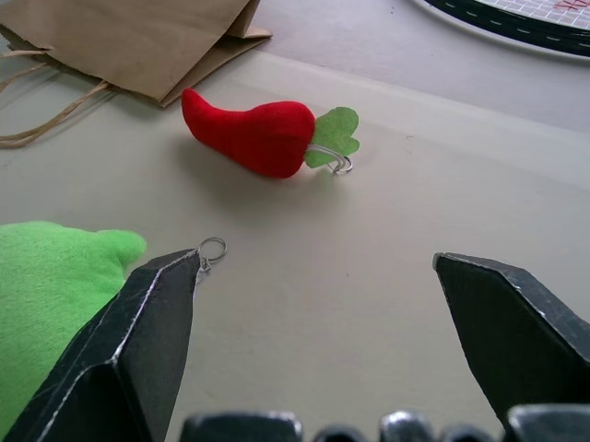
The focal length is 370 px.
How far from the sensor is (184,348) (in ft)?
0.28

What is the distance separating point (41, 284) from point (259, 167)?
133 mm

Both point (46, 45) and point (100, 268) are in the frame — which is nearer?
point (100, 268)

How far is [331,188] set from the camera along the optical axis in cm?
23.3

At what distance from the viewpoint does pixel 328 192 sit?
0.759ft

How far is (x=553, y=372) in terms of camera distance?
0.06m

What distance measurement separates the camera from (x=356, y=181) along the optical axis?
23.7 cm

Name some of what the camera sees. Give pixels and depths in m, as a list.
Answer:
- green plush [55, 305]: 0.146 m
- chili [250, 137]: 0.223 m

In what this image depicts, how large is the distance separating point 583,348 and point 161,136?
0.27m

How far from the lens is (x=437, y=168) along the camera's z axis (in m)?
0.24

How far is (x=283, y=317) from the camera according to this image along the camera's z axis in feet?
0.60

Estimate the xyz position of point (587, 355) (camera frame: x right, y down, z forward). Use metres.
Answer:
(0.046, 0.021, 0.056)

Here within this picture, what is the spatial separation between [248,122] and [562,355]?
196 mm

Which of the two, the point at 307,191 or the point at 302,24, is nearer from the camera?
the point at 307,191

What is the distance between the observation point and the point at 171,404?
0.07 meters

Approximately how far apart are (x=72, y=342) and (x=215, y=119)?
0.20 metres

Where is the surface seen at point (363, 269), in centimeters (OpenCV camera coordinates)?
(4.0, 2.7, 19.8)

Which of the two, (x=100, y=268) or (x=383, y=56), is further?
(x=383, y=56)
